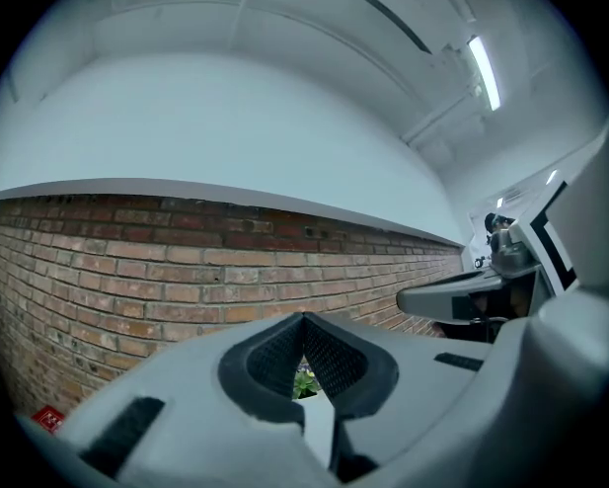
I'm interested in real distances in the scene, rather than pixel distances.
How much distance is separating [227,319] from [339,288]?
440 millimetres

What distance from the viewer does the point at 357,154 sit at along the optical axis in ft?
2.455

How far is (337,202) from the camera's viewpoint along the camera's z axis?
0.544m

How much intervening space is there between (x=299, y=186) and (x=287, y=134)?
271 mm

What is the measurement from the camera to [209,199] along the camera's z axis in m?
0.414

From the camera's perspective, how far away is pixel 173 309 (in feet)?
1.080

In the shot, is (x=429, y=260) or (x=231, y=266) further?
(x=429, y=260)

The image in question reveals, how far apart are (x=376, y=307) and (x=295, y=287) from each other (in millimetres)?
458

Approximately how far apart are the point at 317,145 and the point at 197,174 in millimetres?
510

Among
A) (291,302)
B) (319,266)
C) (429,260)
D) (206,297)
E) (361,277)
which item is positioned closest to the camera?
(206,297)

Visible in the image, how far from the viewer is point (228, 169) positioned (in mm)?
379

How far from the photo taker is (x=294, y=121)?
0.587 meters

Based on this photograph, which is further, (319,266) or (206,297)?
(319,266)

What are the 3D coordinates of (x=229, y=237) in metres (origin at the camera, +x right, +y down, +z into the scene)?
(-0.253, -0.021, 0.469)

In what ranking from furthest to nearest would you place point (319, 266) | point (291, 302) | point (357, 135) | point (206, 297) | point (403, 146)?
1. point (403, 146)
2. point (357, 135)
3. point (319, 266)
4. point (291, 302)
5. point (206, 297)

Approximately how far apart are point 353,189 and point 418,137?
1.936m

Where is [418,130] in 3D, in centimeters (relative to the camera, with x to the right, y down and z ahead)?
(146.3, -143.4, 134.3)

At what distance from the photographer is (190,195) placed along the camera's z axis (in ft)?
1.232

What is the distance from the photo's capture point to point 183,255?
15.14 inches

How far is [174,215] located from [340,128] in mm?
975

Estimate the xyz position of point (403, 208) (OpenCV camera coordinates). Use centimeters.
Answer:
(61.5, -21.5, 81.7)

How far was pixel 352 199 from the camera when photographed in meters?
0.594

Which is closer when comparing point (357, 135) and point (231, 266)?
point (231, 266)
